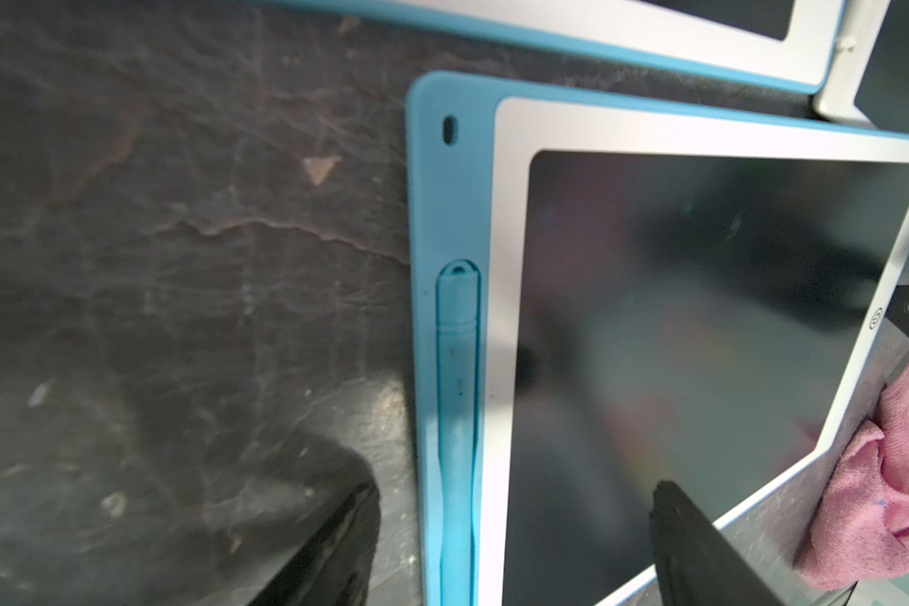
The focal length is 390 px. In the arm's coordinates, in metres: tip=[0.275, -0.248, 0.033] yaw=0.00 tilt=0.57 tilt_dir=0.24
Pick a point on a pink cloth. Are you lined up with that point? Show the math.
Pink cloth: pixel (879, 505)
Where the gripper would land: (486, 474)
Gap right in the image ≈ 0.309 m
Gap up in the image ≈ -0.160 m
Image right, in the arm's axes = (cos(yaw), sin(yaw)) = (cos(0.00), sin(0.00)) = (1.000, 0.000)
Image up, in the arm's axes = (-sin(yaw), cos(yaw)) = (0.000, 1.000)
Move = gap right · image right + gap up · image up = 0.309 · (1.000, 0.000) + (-0.160) · (0.000, 1.000) = (0.309, -0.160) m
Target = tip + move = (0.275, -0.248) + (0.309, -0.160) = (0.584, -0.408) m
Length of the move = √(0.309² + (-0.160)²) = 0.348 m
Lined up (within 0.02 m)? 0.348 ≥ 0.02, so no
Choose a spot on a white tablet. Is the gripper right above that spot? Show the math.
White tablet: pixel (731, 14)
Where the gripper would land: (486, 474)
Gap right in the image ≈ 0.072 m
Gap up in the image ≈ 0.108 m
Image right, in the arm's axes = (cos(yaw), sin(yaw)) = (cos(0.00), sin(0.00)) = (1.000, 0.000)
Image up, in the arm's axes = (-sin(yaw), cos(yaw)) = (0.000, 1.000)
Move = gap right · image right + gap up · image up = 0.072 · (1.000, 0.000) + 0.108 · (0.000, 1.000) = (0.072, 0.108) m
Target = tip + move = (0.275, -0.248) + (0.072, 0.108) = (0.347, -0.140) m
Length of the move = √(0.072² + 0.108²) = 0.130 m
Lined up (within 0.02 m)? 0.130 ≥ 0.02, so no
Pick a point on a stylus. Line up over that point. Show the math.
Stylus: pixel (459, 279)
Where the gripper would land: (486, 474)
Gap right in the image ≈ -0.005 m
Gap up in the image ≈ 0.053 m
Image right, in the arm's axes = (cos(yaw), sin(yaw)) = (cos(0.00), sin(0.00)) = (1.000, 0.000)
Image up, in the arm's axes = (-sin(yaw), cos(yaw)) = (0.000, 1.000)
Move = gap right · image right + gap up · image up = -0.005 · (1.000, 0.000) + 0.053 · (0.000, 1.000) = (-0.005, 0.053) m
Target = tip + move = (0.275, -0.248) + (-0.005, 0.053) = (0.270, -0.195) m
Length of the move = √((-0.005)² + 0.053²) = 0.053 m
Lined up before the move (within 0.02 m)? 0.053 ≥ 0.02, so no
